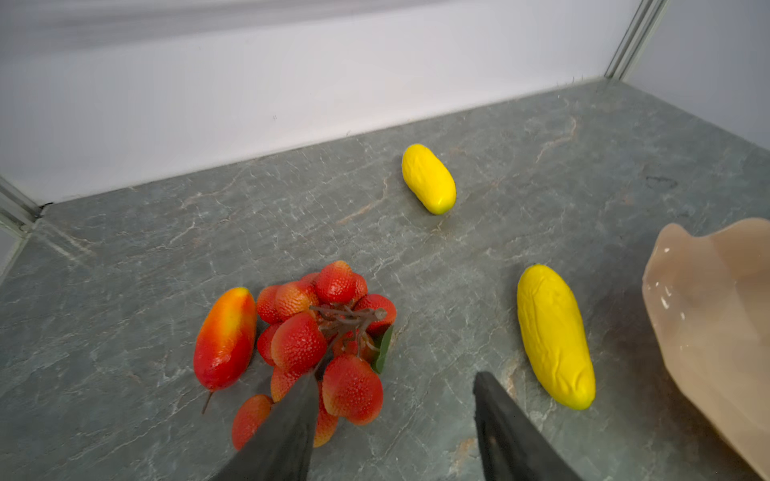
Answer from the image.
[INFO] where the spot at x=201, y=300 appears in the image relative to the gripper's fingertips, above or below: above
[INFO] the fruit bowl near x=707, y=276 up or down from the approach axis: down
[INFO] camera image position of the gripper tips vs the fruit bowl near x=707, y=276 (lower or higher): lower
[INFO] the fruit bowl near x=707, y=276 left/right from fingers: right by 32 cm
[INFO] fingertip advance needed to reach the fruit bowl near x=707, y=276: 16 cm
